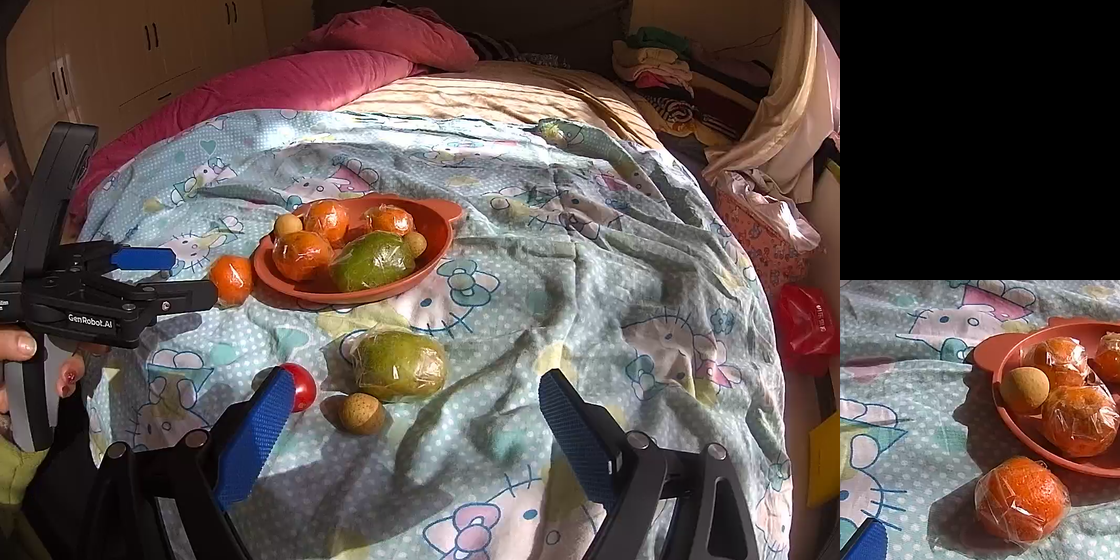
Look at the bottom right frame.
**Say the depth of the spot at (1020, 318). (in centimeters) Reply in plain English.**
Looks like 24.8 centimetres.

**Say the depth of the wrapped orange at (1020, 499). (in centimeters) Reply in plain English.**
Looks like 12.7 centimetres.

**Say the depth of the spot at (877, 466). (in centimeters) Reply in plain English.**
Looks like 16.4 centimetres.

